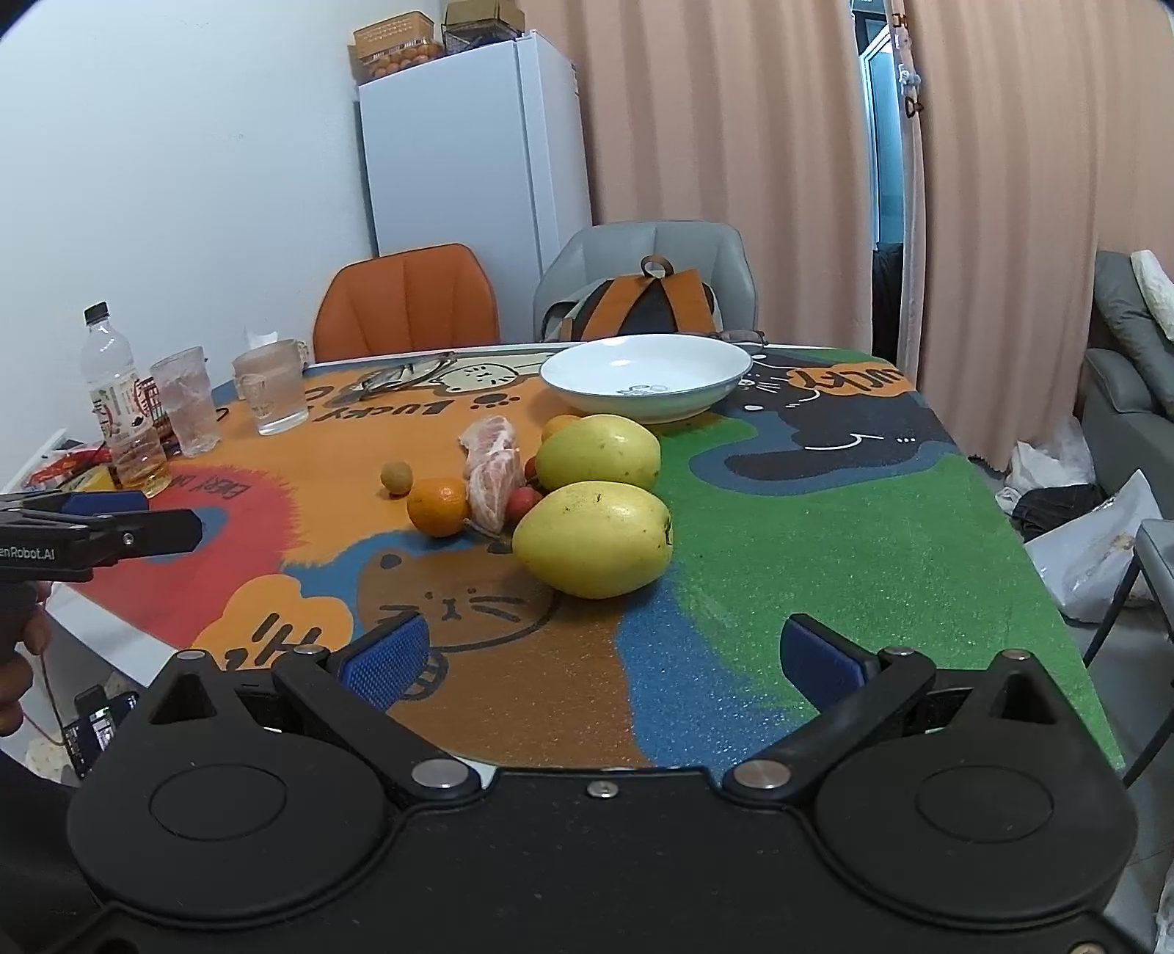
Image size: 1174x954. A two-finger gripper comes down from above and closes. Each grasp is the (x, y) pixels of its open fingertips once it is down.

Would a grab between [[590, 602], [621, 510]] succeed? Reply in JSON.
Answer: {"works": true}

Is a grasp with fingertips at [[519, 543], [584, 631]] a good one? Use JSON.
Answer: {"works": false, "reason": "slips"}

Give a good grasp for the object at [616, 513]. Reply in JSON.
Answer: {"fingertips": [[504, 548], [681, 550]]}

